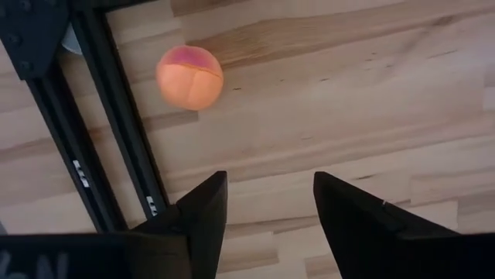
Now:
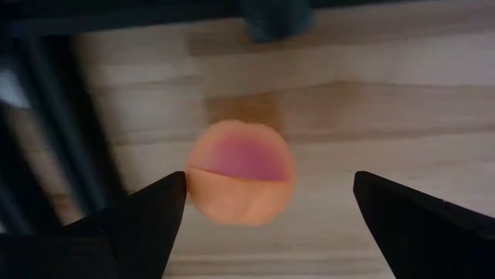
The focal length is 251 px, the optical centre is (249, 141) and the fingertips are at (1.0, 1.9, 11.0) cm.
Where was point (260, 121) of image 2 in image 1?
[218, 53]
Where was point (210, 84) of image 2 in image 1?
[187, 32]
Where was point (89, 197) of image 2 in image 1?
[119, 119]
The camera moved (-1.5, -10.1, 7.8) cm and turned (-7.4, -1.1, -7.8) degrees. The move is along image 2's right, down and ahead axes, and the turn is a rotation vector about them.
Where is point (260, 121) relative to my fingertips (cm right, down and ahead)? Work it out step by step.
In image 1: (218, 53)
Lens distortion: small
Corrected for the turn = (218, 53) rotated by (7.4, 1.1, 7.8) degrees = (236, 12)
Disparity in y = 12 - 121 = -109 px
Pixels from centre = 12 - 141 = -129 px
Depth = (focal length * move down - pixels from centre * move ahead) / disparity = (251 * (-10.1) - (-129) * 7.8) / (-109) = (-2535.1 - (-1006.2)) / (-109) = -1528.9 / (-109) = 14.0 cm
Right of the camera = (x - centre x) * depth / focal length = (260 - 249) * 14.0 / 251 = 0.6 cm
Down from the camera = (y - centre y) * depth / focal length = (121 - 141) * 14.0 / 251 = -1.1 cm
Offset = (right, down, depth) - fingertips = (0.6, -1.1, 14.0) - (1.0, 1.9, 11.0) = (-0.4, -3.0, 3.0) cm
Would the fingertips close on that exact spot? no
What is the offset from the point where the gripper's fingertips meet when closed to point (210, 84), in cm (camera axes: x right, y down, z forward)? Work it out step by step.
In image 1: (187, 32)
Lens distortion: small
Corrected for the turn = (187, 32) rotated by (7.4, 1.1, 7.8) degrees = (207, -16)
Disparity in y = -16 - 84 = -100 px
Pixels from centre = -16 - 141 = -157 px
Depth = (focal length * move down - pixels from centre * move ahead) / disparity = (251 * (-10.1) - (-157) * 7.8) / (-100) = (-2535.1 - (-1224.6)) / (-100) = -1310.5 / (-100) = 13.1 cm
Right of the camera = (x - centre x) * depth / focal length = (210 - 249) * 13.1 / 251 = -2.0 cm
Down from the camera = (y - centre y) * depth / focal length = (84 - 141) * 13.1 / 251 = -3.0 cm
Offset = (right, down, depth) - fingertips = (-2.0, -3.0, 13.1) - (1.0, 1.9, 11.0) = (-3.0, -4.9, 2.1) cm
Would the fingertips close on that exact spot? no
